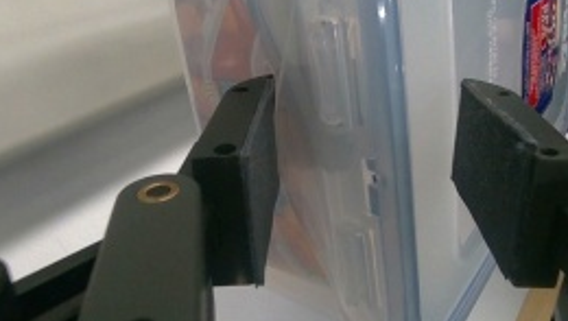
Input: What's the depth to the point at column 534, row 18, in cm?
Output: Approximately 18.5 cm
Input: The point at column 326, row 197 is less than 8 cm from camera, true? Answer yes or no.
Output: No
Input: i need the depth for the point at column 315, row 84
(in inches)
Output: Approximately 4.5 in
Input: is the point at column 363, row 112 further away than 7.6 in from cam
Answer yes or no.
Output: No
